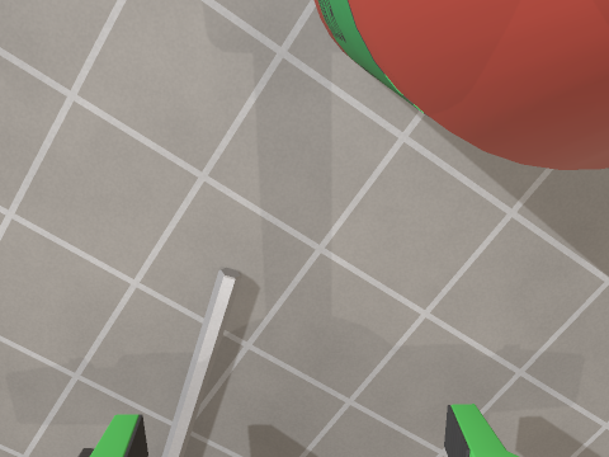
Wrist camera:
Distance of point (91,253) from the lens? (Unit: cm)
14.8 cm
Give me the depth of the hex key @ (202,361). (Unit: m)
0.156 m
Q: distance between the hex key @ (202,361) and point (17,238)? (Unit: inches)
2.3 in
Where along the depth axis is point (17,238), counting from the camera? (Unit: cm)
14.6 cm
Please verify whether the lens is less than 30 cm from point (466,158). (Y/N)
Y
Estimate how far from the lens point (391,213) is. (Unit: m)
0.147 m
